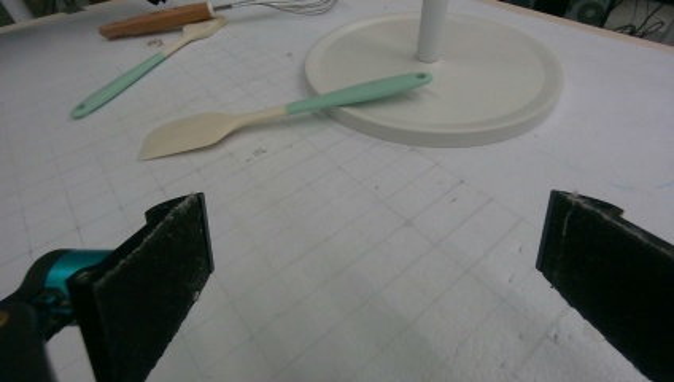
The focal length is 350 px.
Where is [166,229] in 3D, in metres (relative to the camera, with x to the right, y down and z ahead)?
(-0.035, 0.008, 0.071)

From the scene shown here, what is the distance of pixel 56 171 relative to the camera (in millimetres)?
229

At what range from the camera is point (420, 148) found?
0.23 meters

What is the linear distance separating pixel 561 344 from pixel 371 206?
10.5 cm

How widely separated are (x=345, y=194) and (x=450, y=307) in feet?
0.27

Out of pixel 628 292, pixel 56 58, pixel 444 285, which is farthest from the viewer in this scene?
pixel 56 58

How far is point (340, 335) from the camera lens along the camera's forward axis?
0.15 m

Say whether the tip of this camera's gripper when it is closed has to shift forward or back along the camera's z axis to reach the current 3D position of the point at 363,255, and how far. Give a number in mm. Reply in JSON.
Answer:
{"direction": "forward", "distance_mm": 60}

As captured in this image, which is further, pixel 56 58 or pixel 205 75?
pixel 56 58

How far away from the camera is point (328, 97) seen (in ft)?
0.78

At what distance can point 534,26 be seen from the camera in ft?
1.16

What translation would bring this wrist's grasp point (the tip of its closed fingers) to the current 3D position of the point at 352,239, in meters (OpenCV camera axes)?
(-0.001, 0.017, 0.067)

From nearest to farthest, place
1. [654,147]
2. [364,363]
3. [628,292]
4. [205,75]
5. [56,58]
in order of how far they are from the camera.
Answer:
[628,292] → [364,363] → [654,147] → [205,75] → [56,58]

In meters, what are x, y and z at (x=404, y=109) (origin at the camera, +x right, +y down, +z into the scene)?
(0.047, -0.057, 0.239)

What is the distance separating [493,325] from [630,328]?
83 mm

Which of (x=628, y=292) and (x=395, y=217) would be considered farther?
(x=395, y=217)

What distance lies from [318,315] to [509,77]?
8.90 inches

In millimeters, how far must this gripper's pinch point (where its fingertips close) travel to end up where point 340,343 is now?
64

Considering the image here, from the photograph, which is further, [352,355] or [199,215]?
[352,355]

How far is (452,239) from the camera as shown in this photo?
176 millimetres

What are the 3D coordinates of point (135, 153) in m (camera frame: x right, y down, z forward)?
(-0.139, -0.026, 0.238)

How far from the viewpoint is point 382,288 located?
15.9 cm

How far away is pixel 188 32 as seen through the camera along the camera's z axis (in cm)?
36.7

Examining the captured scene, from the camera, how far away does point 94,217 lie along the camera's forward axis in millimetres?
199

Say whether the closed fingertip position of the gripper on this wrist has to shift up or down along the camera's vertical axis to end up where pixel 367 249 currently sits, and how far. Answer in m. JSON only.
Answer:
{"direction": "down", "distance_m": 0.021}

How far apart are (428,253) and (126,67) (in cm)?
33.1

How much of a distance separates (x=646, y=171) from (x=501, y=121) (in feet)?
0.28
